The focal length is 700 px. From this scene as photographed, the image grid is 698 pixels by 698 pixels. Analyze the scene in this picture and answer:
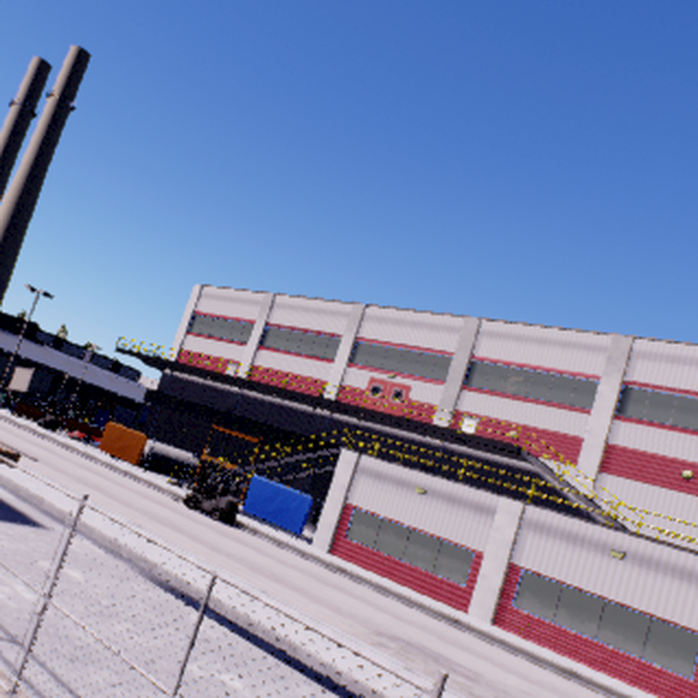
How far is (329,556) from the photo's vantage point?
31.5m

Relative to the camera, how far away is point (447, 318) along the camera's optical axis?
43982 millimetres

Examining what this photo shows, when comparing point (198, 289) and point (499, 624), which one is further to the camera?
point (198, 289)

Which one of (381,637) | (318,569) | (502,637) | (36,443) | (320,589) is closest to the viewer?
(381,637)

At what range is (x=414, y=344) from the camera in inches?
1752

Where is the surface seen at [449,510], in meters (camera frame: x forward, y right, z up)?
(31.39, 4.02, -7.04)

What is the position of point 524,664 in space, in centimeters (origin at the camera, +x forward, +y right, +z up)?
(2338, 524, -997)

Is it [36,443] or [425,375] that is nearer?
[36,443]

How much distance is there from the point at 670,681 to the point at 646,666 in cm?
77

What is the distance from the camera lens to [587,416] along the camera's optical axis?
38073mm

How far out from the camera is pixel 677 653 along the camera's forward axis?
26.0m

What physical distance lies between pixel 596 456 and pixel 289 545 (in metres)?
16.1

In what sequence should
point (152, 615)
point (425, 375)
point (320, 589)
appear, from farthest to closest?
point (425, 375) > point (320, 589) > point (152, 615)

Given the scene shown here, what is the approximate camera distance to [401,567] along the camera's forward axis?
104 feet

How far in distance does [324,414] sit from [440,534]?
16.1 m

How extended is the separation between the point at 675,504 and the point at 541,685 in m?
17.2

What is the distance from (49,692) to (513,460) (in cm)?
3402

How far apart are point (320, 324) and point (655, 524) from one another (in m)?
23.1

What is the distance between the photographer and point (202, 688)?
33.6 ft

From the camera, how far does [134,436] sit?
42318 mm

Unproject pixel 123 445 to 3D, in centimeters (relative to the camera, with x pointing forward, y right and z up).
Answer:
(4252, -1442, -621)

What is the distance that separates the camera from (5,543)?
45.7ft

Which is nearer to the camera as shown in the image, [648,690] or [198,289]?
[648,690]
